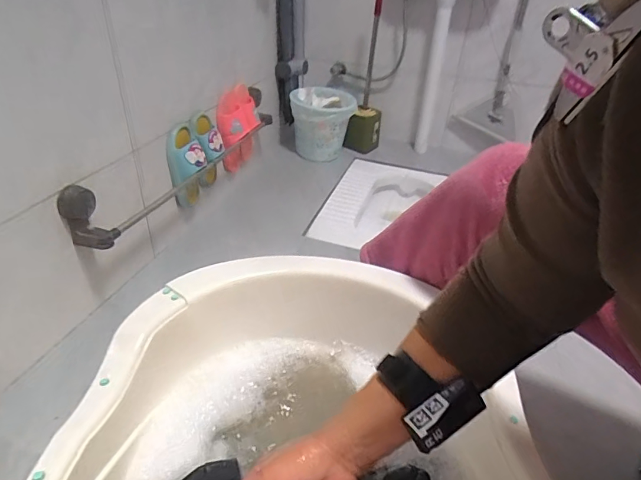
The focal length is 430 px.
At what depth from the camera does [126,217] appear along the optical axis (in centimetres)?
85.4

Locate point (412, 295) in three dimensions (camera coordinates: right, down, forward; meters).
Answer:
(0.151, 0.091, 0.710)

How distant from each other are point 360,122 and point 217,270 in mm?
1053

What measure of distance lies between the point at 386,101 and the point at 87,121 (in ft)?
3.409

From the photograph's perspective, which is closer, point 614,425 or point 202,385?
point 202,385

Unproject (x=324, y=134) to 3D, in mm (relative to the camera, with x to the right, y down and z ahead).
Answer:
(13, -373, 1526)

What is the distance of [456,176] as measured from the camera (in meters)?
0.594

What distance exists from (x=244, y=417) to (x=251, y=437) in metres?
0.029

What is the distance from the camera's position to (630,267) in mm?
217

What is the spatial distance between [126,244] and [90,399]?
0.499m

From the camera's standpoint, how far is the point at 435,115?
165.8 centimetres

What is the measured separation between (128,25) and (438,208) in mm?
784

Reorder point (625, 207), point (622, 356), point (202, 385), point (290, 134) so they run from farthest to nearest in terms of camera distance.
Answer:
point (290, 134), point (202, 385), point (622, 356), point (625, 207)

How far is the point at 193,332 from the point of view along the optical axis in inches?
25.93

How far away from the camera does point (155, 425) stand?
1.825 feet

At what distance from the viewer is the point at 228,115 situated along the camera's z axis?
3.939 ft

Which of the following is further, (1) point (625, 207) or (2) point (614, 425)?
(2) point (614, 425)

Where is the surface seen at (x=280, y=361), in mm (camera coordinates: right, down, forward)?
(-66, 198, 704)

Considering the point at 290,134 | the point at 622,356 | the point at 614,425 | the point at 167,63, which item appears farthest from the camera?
the point at 290,134

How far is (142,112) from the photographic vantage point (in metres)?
1.193

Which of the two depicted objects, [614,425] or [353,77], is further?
[353,77]

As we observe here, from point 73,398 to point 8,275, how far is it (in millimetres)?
228

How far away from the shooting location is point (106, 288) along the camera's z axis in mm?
898
